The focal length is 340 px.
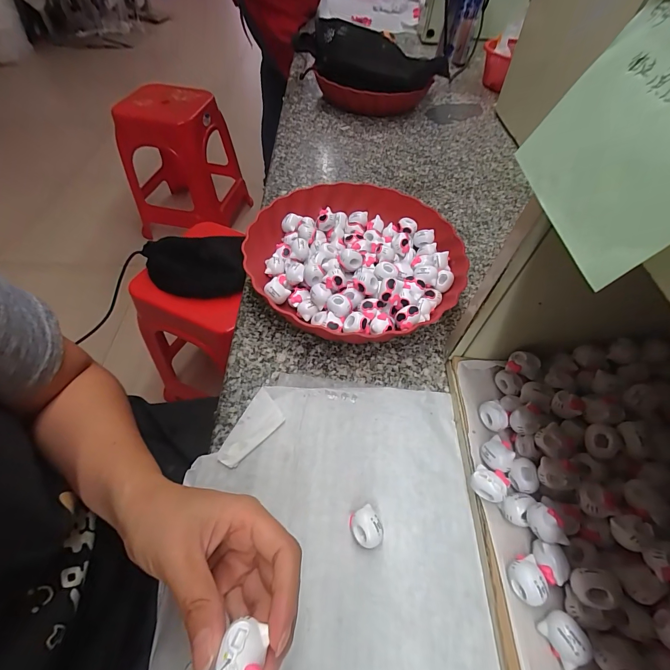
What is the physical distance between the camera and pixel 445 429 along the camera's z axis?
12.11 inches

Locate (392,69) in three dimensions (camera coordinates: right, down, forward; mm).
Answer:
(109, -501, 643)

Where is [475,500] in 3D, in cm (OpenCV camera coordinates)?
(10.9, 12.8, 26.4)

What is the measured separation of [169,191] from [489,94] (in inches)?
69.83

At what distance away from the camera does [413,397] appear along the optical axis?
0.32m

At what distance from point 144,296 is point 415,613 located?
745 millimetres

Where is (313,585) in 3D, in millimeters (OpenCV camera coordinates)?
(-15, 176, 239)

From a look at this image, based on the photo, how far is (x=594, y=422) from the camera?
9.99 inches

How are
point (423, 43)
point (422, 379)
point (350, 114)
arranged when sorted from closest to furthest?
point (422, 379) → point (350, 114) → point (423, 43)

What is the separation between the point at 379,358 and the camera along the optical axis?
35.4 cm

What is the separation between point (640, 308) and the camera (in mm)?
250

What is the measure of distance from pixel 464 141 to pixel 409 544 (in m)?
0.68

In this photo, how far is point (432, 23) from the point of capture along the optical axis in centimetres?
90.0

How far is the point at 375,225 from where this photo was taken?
459mm

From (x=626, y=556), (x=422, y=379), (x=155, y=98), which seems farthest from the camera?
(x=155, y=98)

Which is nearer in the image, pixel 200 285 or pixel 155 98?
pixel 200 285

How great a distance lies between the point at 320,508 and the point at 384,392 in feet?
0.37

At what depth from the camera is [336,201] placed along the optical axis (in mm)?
454

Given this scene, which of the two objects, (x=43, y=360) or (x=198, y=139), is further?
(x=198, y=139)

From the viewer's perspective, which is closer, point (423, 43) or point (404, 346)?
point (404, 346)

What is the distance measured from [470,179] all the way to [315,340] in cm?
41.1

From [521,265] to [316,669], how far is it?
29.2cm

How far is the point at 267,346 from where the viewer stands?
35.9 cm
